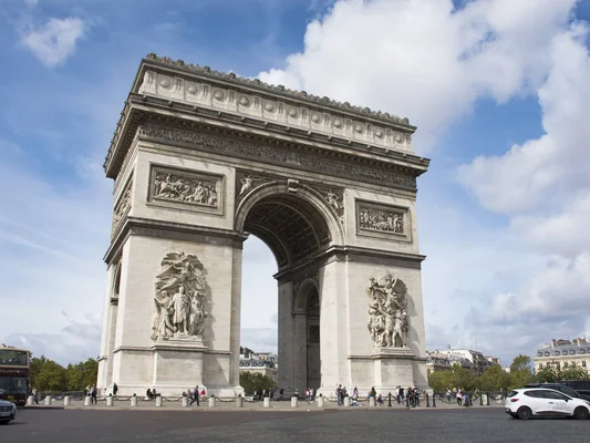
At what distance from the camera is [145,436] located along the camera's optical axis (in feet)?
40.5

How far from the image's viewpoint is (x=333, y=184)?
32.5 meters

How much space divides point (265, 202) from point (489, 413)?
1510cm

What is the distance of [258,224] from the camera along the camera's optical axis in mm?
36725

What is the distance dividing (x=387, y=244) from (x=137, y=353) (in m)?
14.9

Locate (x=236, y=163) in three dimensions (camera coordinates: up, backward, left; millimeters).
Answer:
(2923, -29883, 2948)

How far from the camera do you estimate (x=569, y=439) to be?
12.3 meters

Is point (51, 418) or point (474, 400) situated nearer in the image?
point (51, 418)

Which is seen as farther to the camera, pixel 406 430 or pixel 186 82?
pixel 186 82

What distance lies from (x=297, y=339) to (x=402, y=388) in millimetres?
7682

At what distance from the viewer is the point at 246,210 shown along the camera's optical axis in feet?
97.8

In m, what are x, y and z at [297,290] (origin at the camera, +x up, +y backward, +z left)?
(-4.16, -35.72, -0.13)

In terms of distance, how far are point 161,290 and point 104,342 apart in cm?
827

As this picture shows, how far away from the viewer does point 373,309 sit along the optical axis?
31036mm

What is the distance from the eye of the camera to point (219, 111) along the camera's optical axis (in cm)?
2931

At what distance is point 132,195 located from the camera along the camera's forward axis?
1088 inches

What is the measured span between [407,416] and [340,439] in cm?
895

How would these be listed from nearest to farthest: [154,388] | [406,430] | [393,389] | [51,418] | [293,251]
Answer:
[406,430]
[51,418]
[154,388]
[393,389]
[293,251]

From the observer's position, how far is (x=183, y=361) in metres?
25.5

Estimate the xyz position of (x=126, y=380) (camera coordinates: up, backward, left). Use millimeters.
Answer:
(-6600, -24723, 6992)

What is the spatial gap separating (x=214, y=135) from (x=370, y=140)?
964 cm

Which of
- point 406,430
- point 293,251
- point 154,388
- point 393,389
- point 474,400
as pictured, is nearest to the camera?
point 406,430

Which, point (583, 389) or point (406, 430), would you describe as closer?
point (406, 430)
